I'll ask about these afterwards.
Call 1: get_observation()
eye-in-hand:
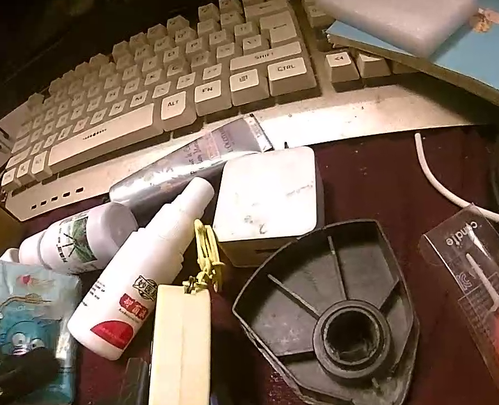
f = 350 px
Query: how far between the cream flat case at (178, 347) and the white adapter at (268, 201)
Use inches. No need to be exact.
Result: Roughly 3 inches
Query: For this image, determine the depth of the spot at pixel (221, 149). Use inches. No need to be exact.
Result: Roughly 7 inches
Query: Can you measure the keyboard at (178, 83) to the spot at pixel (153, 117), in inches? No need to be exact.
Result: Roughly 1 inch
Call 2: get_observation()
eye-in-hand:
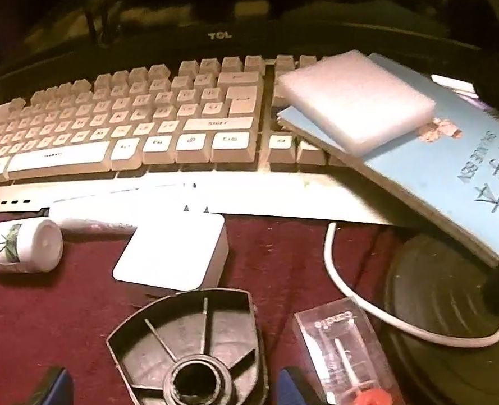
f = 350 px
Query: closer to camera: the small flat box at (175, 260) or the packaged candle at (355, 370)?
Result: The packaged candle
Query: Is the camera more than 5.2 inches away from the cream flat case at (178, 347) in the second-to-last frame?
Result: No
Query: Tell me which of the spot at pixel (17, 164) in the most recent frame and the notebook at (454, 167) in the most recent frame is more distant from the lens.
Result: The spot at pixel (17, 164) in the most recent frame
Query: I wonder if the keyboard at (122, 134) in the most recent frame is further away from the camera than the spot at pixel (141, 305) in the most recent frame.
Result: Yes
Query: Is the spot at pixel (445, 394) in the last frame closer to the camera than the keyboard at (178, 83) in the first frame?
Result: Yes
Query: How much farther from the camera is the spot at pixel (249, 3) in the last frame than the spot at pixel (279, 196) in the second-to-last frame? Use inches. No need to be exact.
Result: 4 inches
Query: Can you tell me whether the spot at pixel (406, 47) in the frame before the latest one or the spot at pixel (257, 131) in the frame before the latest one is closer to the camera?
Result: The spot at pixel (406, 47) in the frame before the latest one
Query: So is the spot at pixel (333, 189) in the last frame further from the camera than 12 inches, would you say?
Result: No
